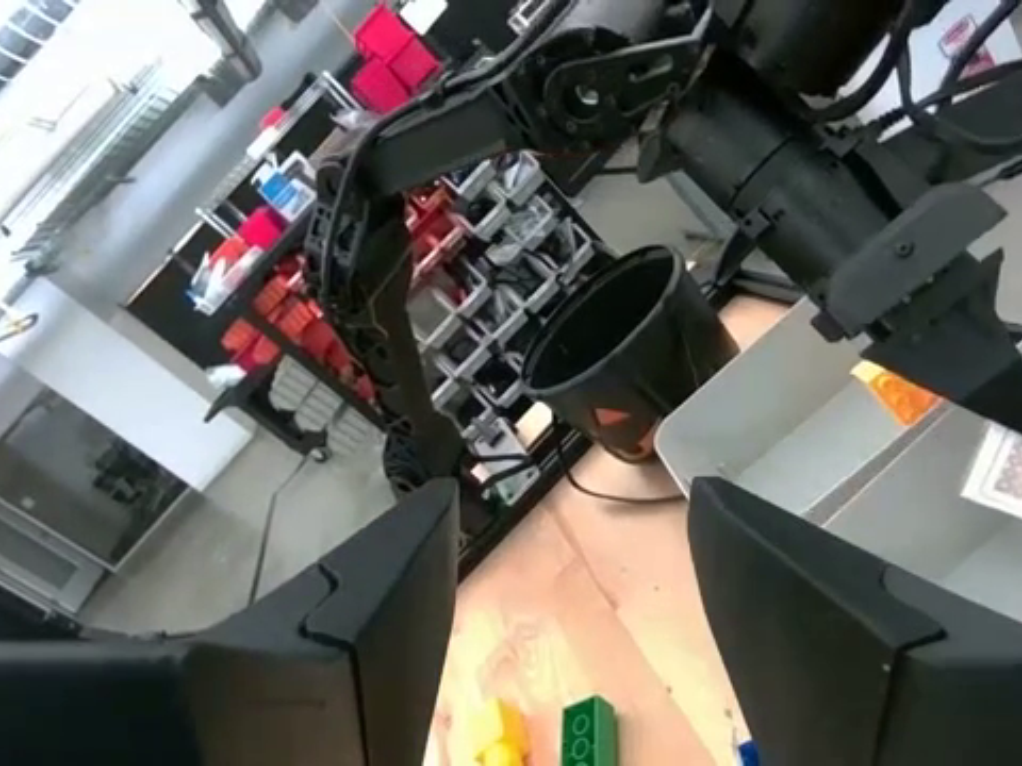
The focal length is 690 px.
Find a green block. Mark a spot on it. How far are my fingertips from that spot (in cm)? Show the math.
Where the fingertips would meet: pixel (572, 505), depth ≈ 10.9 cm
Green block: pixel (590, 715), depth ≈ 46.4 cm
Forward = object depth - fingertip depth = 46.4 - 10.9 = 35.5 cm
Right of the fingertips ≈ 4.7 cm
Down from the fingertips ≈ 20.3 cm
Straight-line distance = √(forward² + right² + down²) = √(35.5² + 4.7² + 20.3²) = 41.2 cm
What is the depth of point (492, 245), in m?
2.348
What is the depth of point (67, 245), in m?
4.464
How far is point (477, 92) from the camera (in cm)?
34.3
